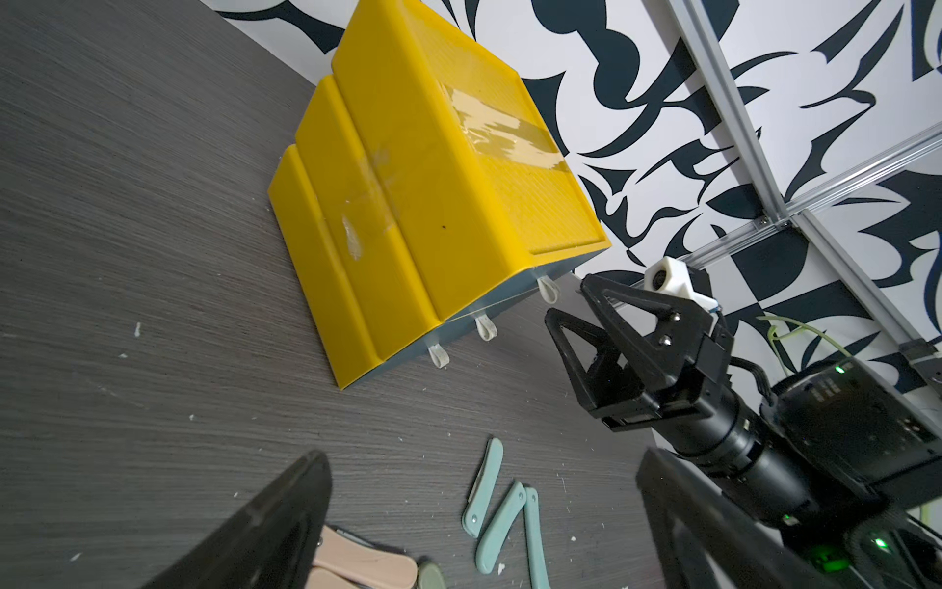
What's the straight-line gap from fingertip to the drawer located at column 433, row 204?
14.8 cm

